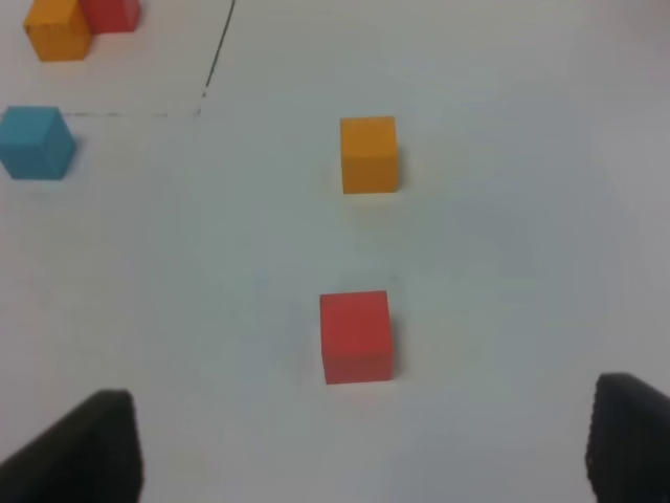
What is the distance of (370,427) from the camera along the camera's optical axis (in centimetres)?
35.5

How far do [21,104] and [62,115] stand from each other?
0.04 metres

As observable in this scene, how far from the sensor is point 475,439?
351mm

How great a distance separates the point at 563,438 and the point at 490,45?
35.4 cm

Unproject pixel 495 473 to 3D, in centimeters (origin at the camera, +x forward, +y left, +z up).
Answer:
(34.0, -8.4, -11.7)

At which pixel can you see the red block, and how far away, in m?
(356, 335), 0.346 m

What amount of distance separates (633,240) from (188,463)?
1.046 feet

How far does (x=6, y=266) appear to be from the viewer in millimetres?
416

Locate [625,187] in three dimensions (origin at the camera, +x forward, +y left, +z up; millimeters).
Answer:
(465, -208, 47)

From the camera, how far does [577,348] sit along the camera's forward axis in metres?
0.39

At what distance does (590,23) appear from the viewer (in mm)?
586

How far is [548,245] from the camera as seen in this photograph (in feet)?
1.42

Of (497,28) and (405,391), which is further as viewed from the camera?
(497,28)

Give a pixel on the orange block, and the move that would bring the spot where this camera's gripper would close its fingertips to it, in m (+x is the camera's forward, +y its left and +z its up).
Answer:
(369, 154), offset (0.308, -0.019, 0.096)

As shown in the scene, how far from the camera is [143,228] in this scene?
1.434 ft

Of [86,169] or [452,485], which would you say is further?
[86,169]

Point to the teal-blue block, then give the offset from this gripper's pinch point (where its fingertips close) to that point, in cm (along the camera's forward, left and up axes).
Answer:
(37,141), offset (31.5, 20.5, 10.4)

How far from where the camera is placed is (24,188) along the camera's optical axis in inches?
18.00

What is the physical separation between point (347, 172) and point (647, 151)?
23.4 centimetres

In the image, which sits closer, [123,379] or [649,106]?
[123,379]
